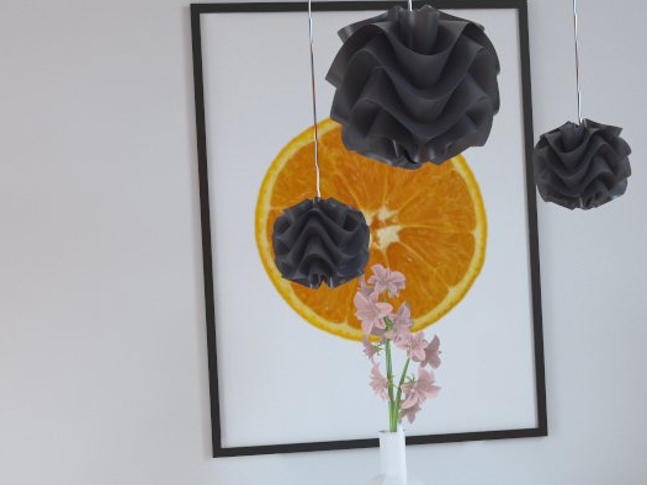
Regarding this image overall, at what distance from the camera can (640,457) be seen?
262cm

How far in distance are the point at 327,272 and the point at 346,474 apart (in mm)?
863

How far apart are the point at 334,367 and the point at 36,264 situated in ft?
2.38

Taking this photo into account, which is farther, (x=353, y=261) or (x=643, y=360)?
(x=643, y=360)

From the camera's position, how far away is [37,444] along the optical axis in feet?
8.17

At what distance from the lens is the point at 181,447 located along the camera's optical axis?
2.52 m

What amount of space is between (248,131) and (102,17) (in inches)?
16.5

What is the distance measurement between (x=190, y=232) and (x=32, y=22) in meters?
0.59

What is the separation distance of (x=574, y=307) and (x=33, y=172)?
131 centimetres

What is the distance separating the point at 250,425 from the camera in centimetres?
253

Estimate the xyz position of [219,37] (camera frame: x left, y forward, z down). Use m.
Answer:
(0.24, 2.58, -0.47)

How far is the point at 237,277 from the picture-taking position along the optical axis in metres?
2.55

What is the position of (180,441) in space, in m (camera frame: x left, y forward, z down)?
(0.33, 2.52, 0.46)

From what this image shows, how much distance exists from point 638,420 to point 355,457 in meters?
0.70

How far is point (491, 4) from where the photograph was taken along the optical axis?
104 inches

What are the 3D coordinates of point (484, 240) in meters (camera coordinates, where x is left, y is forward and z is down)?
(-0.39, 2.61, 0.00)

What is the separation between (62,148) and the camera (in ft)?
8.34

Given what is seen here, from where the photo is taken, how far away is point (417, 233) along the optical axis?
2594mm

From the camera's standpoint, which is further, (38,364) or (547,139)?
(38,364)

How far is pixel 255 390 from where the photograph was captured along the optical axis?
2534 mm

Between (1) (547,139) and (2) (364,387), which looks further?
(2) (364,387)
